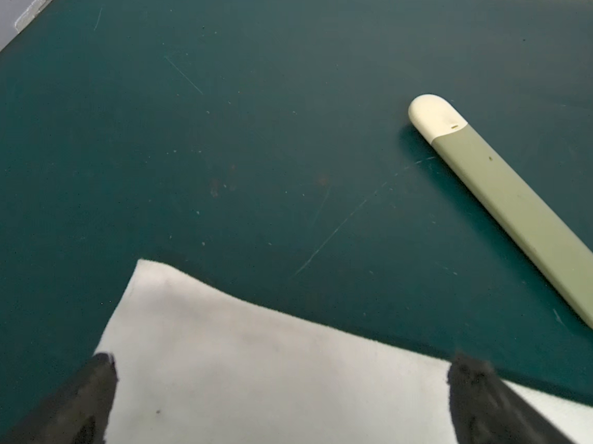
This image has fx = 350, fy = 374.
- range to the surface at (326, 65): 9.8 inches.
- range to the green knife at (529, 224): 7.3 inches.
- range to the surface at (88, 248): 6.8 inches.
